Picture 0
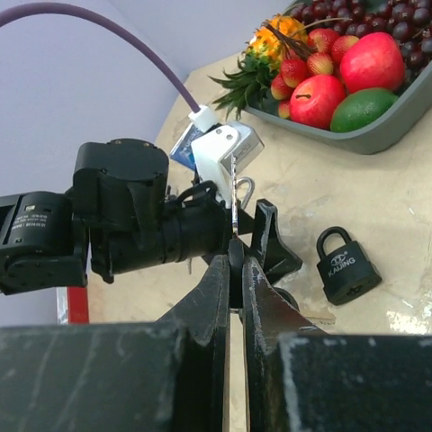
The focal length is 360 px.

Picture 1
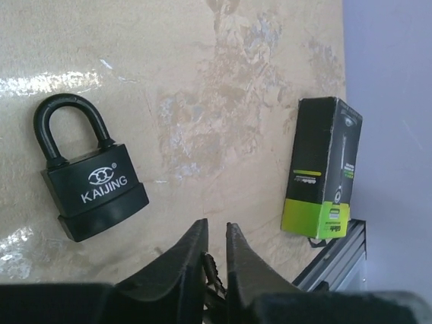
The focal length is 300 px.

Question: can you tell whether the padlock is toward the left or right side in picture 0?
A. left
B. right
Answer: B.

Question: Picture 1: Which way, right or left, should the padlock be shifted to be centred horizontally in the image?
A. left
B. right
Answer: B.

